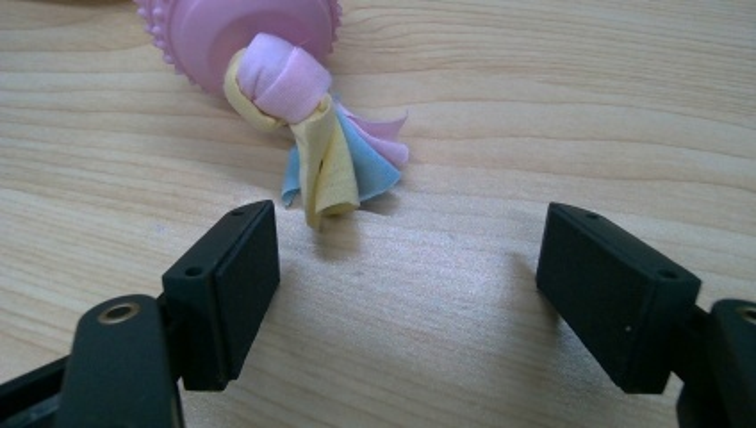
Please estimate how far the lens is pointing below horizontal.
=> 62°
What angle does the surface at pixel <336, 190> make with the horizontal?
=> 14°
